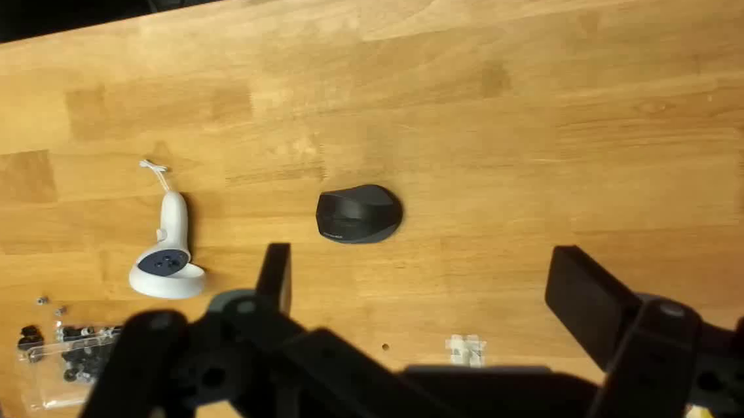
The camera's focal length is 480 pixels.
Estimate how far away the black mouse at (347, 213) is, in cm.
56.9
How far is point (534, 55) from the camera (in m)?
0.498
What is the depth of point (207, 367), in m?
0.113
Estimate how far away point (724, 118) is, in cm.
46.8
